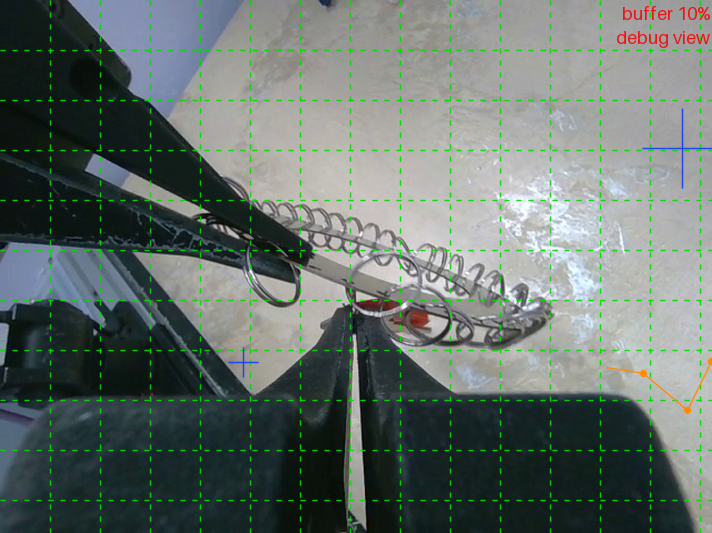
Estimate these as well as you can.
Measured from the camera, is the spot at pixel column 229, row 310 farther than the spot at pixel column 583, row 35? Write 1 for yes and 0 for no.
1
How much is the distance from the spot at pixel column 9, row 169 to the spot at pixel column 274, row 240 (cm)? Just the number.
6.6
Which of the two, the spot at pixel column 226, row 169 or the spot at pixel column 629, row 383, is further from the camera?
spot at pixel column 226, row 169
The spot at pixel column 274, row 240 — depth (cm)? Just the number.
13.4
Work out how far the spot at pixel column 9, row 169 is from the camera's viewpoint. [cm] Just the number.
8.5
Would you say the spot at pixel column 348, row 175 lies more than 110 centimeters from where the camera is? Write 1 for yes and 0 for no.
0
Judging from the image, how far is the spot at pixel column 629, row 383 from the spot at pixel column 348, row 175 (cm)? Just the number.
29.0
